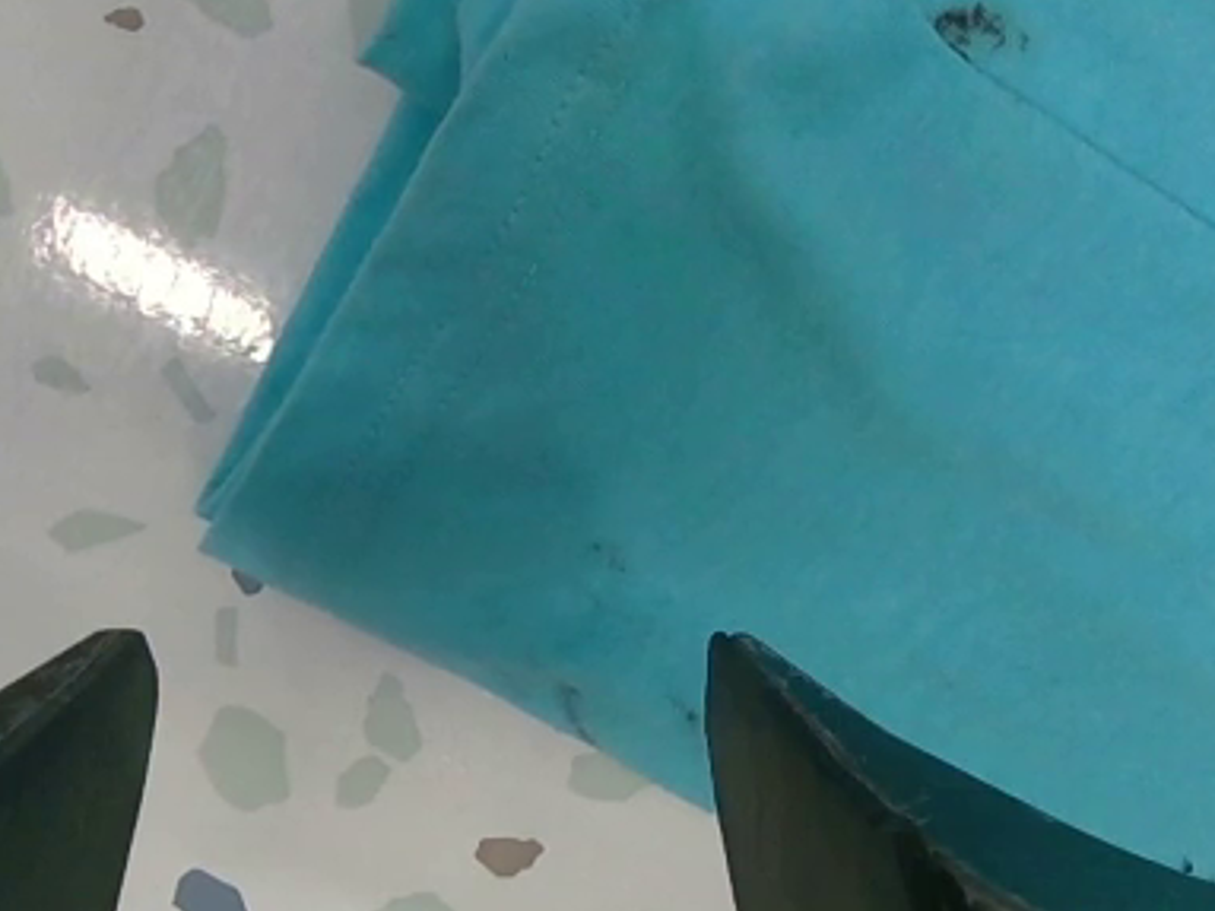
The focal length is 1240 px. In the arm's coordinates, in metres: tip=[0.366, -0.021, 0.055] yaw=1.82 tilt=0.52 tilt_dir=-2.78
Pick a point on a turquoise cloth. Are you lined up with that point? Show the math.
Turquoise cloth: at (912, 236)
Spot straight below the gripper: (452, 527)
Gap right in the picture ≈ 0.063 m
Gap up in the picture ≈ 0.045 m
Picture right, in the arm's axes = (cos(yaw), sin(yaw)) = (cos(1.82), sin(1.82)) = (-0.247, 0.969)
Picture up, in the arm's axes = (-sin(yaw), cos(yaw)) = (-0.969, -0.247)
Move = gap right · picture right + gap up · picture up = 0.063 · (-0.247, 0.969) + 0.045 · (-0.969, -0.247) = (-0.059, 0.050) m
New position = tip + move = (0.366, -0.021) + (-0.059, 0.050) = (0.307, 0.029) m
Length of the move = √((-0.059)² + 0.050²) = 0.077 m
Lined up (within 0.02 m)? 0.077 ≥ 0.02, so no
